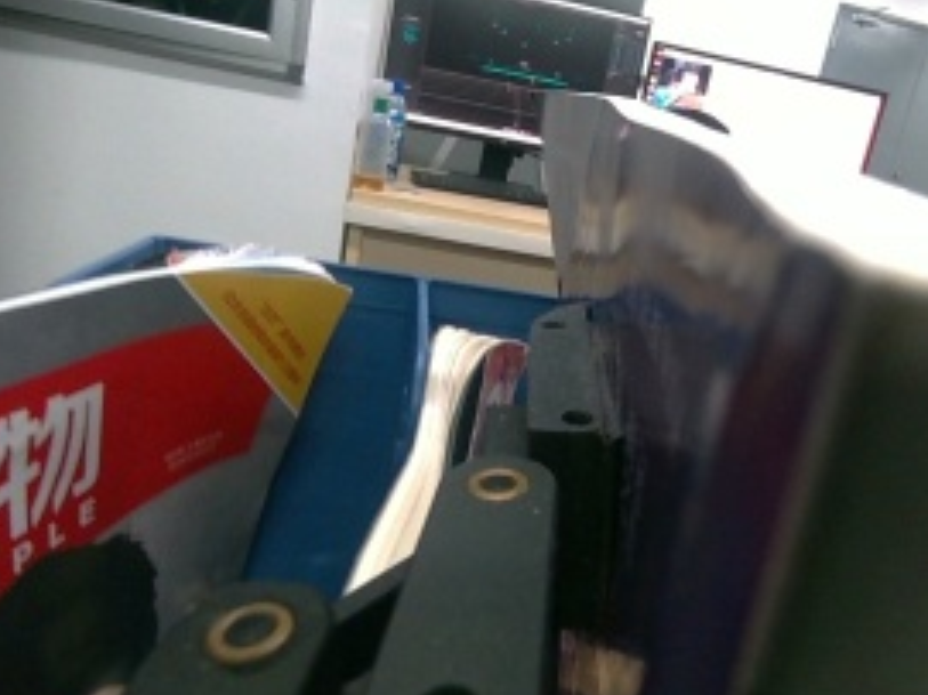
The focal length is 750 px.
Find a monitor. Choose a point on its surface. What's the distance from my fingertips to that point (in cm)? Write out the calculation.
Where the fingertips would meet: pixel (613, 374), depth ≈ 11.4 cm
Monitor: pixel (796, 114), depth ≈ 185.5 cm
Ahead = object depth − fingertip depth = 185.5 − 11.4 = 174.1 cm
Right of the fingertips ≈ 60.5 cm
Down from the fingertips ≈ -53.5 cm
Distance = √(ahead² + right² + down²) = √(174.1² + 60.5² + (-53.5)²) = 191.9 cm
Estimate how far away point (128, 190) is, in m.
1.297
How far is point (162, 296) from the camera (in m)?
0.176
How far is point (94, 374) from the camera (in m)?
0.162
